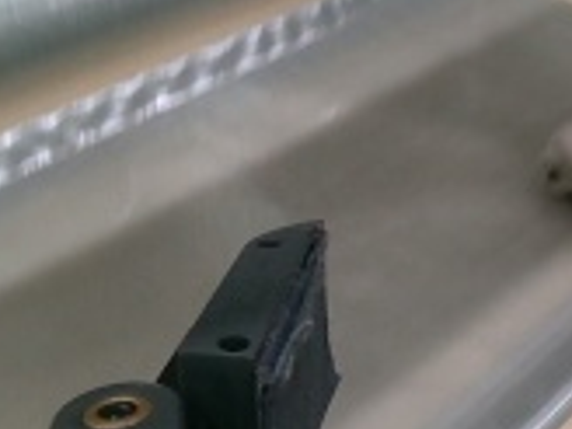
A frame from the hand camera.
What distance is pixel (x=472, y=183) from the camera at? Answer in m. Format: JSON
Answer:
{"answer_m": 0.321}
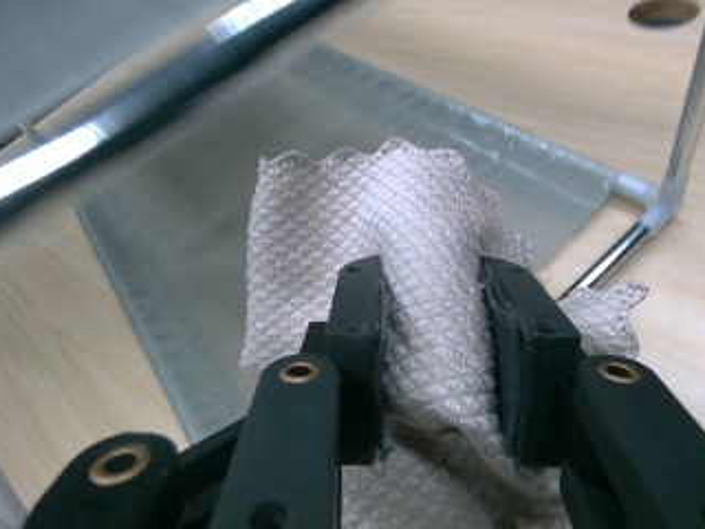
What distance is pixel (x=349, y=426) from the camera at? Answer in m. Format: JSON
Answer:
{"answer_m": 0.078}
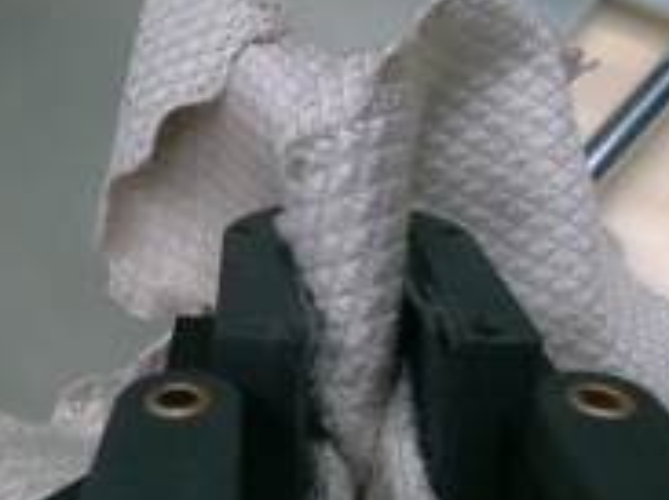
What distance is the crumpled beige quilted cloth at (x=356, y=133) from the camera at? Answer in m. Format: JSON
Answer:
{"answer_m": 0.093}
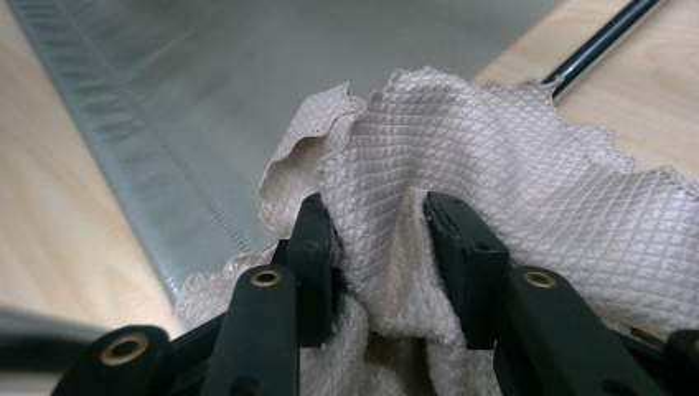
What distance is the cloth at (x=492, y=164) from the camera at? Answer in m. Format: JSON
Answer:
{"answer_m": 0.094}
